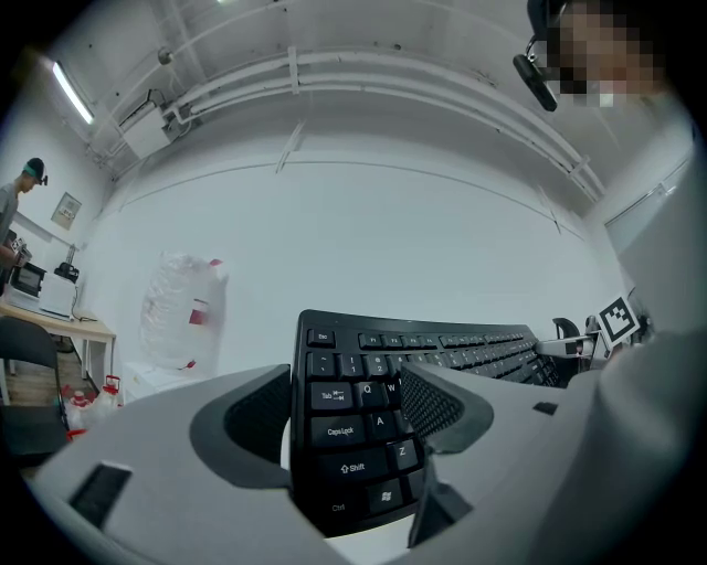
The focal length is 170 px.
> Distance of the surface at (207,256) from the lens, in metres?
Approximately 0.764 m.
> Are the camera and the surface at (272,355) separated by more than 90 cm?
No.
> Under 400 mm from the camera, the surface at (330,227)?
No.
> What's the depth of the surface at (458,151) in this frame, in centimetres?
Approximately 117.9 cm.
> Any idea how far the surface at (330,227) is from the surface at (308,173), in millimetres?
Approximately 476 mm.
